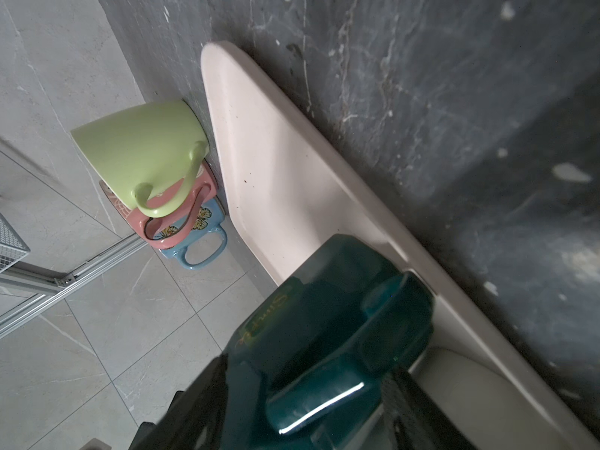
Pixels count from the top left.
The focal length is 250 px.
Query: Range to the point at (234, 144)? Answer in m. A rough figure will do.
Result: 0.22
Query: How far is the point at (234, 144) from the point at (384, 343)? Answer in m. A rough figure will do.
Result: 0.19
Query: how far is the point at (398, 301) from the point at (522, 330) in real life
Answer in m. A rough figure will do.
Result: 0.05
Query: Looking at this photo, is the point at (384, 343) or the point at (231, 293) farther from where the picture was taken?
Result: point at (231, 293)
